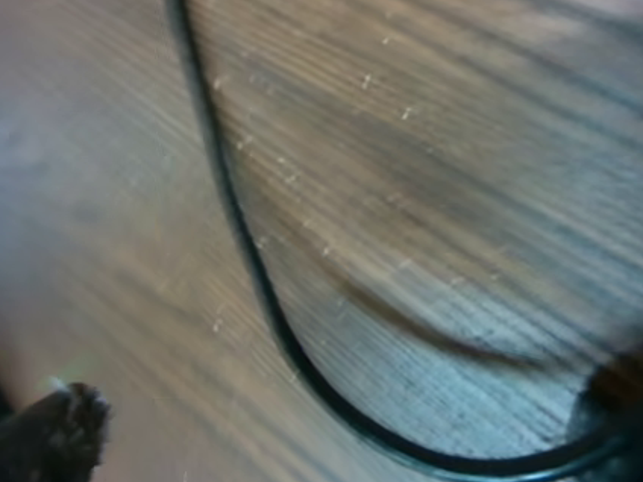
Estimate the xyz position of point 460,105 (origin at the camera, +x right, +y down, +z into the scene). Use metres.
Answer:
(0.029, -0.028, 0.099)

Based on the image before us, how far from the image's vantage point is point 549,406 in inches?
3.93

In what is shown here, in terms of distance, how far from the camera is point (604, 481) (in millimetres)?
82

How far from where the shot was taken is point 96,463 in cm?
8.9

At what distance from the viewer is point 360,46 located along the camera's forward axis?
112 millimetres

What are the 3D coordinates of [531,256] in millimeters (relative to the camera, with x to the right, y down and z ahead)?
(42, 3, 96)

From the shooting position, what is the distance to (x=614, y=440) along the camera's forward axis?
8.1 centimetres

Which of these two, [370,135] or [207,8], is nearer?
[370,135]

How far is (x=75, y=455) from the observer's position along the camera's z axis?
0.269 ft

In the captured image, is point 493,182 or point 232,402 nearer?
point 493,182

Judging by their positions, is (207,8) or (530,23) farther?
(207,8)

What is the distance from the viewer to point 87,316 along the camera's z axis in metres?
0.238

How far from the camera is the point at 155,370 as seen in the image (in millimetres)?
206

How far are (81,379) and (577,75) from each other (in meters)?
0.264

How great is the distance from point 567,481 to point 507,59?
0.087 meters

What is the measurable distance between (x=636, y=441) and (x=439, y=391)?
0.163 ft

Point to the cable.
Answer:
[249,250]

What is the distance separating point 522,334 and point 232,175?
3.66 inches
